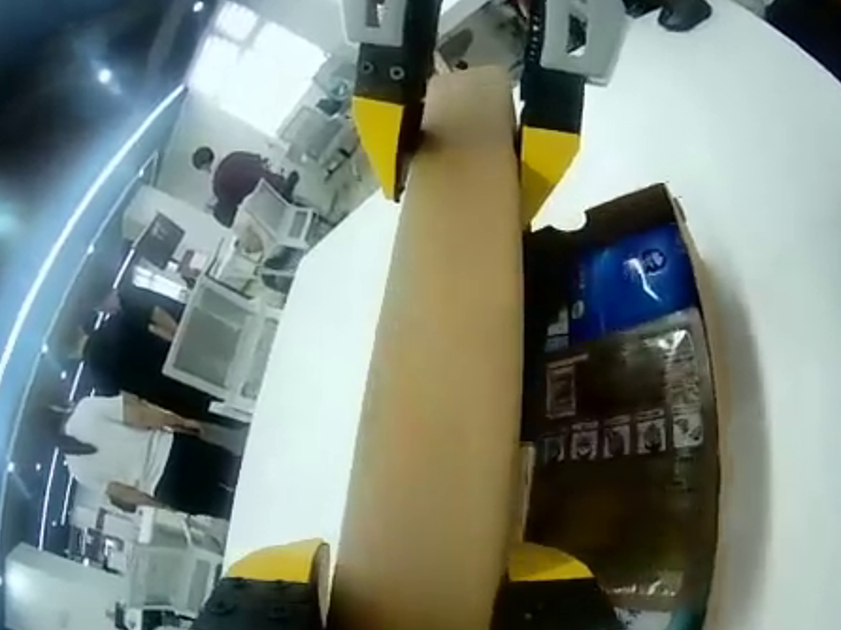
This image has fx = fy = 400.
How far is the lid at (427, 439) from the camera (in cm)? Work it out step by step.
Actual size ≈ 4.0 cm
Opposite edges: (359, 427), (517, 456)
Size in the image = √((517 − 359)² + (456 − 427)²) = 161 px
Depth = focal length × actual size ÷ size in the image = 400 × 4.0 ÷ 161 = 9.9 cm
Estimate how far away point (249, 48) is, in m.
3.385
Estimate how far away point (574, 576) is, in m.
0.078
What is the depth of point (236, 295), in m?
1.711
